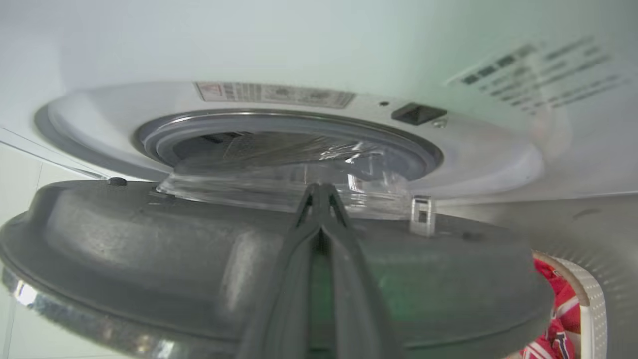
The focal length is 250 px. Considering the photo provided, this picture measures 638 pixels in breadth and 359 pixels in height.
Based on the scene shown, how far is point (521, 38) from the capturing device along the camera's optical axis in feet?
0.21

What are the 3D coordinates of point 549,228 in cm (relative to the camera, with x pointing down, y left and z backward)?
(9.6, -43.7, -44.8)

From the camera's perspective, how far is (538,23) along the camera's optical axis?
2.28 inches

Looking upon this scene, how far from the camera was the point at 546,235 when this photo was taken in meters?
0.45

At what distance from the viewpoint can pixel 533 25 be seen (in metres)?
0.06

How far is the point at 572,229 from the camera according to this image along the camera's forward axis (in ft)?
1.38

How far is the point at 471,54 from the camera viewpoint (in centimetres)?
7.3

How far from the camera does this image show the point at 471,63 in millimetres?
77

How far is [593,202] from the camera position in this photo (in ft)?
1.29

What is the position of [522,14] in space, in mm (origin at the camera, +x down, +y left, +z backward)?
(-38, -48, -55)

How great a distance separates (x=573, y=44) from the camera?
64 millimetres

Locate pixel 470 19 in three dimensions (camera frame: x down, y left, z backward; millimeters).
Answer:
(-39, -38, -60)
